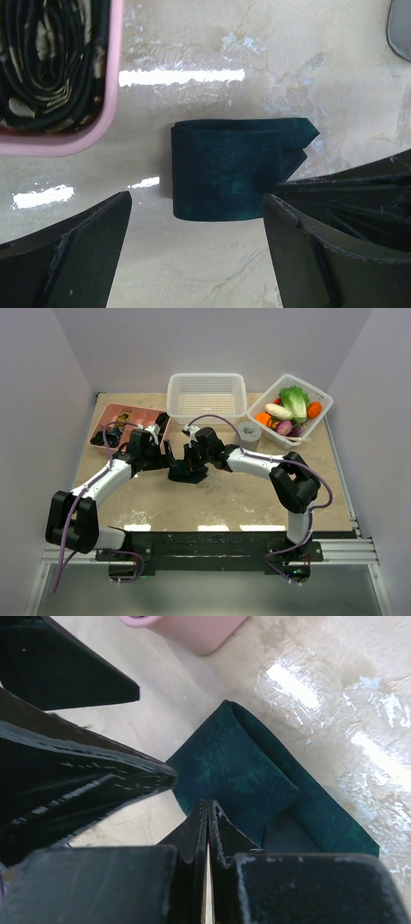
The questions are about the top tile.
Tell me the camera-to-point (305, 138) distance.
10.2 in

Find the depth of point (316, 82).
10.5 in

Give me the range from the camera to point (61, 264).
3.0 in

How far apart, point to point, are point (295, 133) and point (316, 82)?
2.5 in

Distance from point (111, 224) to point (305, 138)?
8.3 in

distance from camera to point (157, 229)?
9.1 in

